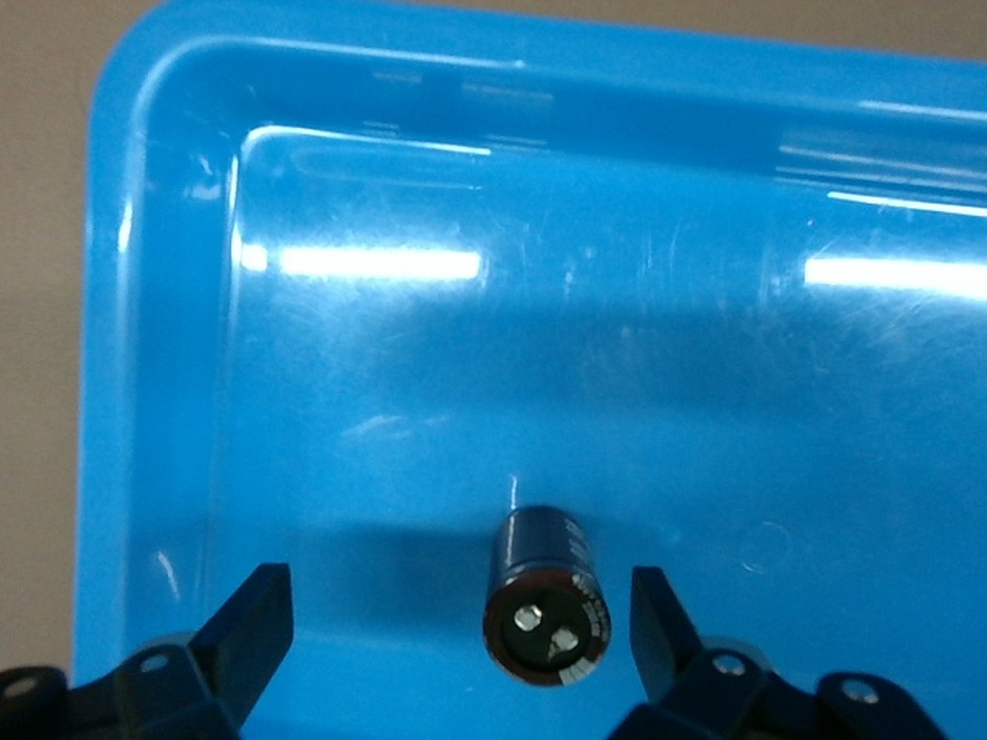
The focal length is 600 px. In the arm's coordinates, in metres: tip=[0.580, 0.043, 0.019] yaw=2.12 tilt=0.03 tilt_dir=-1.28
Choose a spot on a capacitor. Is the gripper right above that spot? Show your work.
Capacitor: pixel (545, 594)
Where the gripper would land: (467, 569)
Error right in the image ≈ 0.022 m
Error up in the image ≈ 0.013 m (measured in the arm's xy plane; from this camera angle, the point appears below the landing spot)
Image right, in the arm's axes = (cos(yaw), sin(yaw)) = (cos(2.12), sin(2.12)) = (-0.522, 0.853)
Image up, in the arm's axes = (-sin(yaw), cos(yaw)) = (-0.853, -0.522)
Move = error right × image right + error up × image up = 0.022 × (-0.522, 0.853) + 0.013 × (-0.853, -0.522) = (-0.023, 0.012) m
Target = tip + move = (0.580, 0.043) + (-0.023, 0.012) = (0.557, 0.055) m
Distance to move = √((-0.023)² + 0.012²) = 0.026 m
Lined up (within 0.02 m)? 0.026 ≥ 0.02, so no
